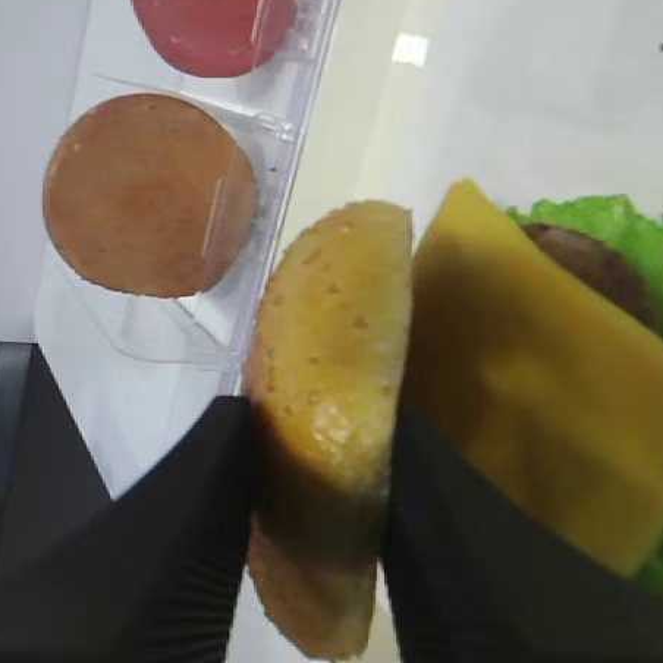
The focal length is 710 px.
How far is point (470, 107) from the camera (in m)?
0.239
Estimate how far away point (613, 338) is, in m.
0.129
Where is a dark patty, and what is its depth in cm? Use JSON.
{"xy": [591, 261], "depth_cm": 14.5}
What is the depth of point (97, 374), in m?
0.566
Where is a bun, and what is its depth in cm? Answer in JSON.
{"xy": [329, 326], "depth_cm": 11.1}
